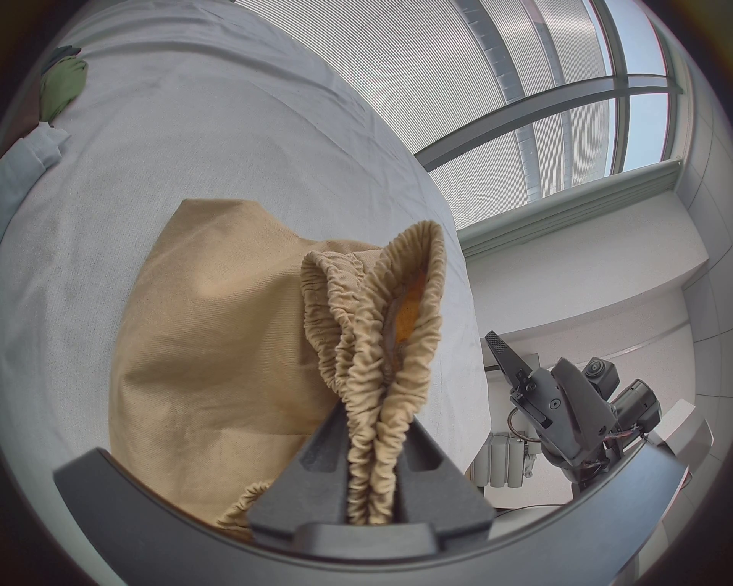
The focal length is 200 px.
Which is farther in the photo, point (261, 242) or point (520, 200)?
point (520, 200)

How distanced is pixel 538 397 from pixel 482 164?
1399mm

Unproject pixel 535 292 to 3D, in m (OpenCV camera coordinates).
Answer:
(1.429, -0.008, 1.369)

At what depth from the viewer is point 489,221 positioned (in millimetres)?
1381

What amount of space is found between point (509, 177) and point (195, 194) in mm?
1634

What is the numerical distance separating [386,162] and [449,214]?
774 millimetres

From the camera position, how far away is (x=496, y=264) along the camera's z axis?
1.633 metres

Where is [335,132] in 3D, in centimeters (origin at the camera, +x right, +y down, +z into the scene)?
(-7.0, -35.6, 35.9)

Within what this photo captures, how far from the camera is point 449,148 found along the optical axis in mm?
957

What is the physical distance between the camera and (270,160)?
0.701 ft

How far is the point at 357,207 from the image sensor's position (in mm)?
339

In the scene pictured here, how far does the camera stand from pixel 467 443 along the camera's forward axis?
460mm

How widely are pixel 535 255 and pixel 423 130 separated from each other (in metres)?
1.404

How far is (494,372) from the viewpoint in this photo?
188.3 cm

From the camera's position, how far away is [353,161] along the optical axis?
380 mm

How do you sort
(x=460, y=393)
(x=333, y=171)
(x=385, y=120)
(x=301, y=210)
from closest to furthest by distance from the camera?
(x=301, y=210)
(x=333, y=171)
(x=460, y=393)
(x=385, y=120)

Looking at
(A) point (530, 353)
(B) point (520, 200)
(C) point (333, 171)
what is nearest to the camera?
(C) point (333, 171)

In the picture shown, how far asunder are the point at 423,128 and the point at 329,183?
107.2 centimetres

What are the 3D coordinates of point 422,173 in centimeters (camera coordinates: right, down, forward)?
(28.7, -62.6, 91.3)

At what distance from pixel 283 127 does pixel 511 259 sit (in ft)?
6.421

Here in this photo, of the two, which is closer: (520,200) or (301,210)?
(301,210)

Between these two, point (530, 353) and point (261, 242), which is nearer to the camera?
point (261, 242)

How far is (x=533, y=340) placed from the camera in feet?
5.382
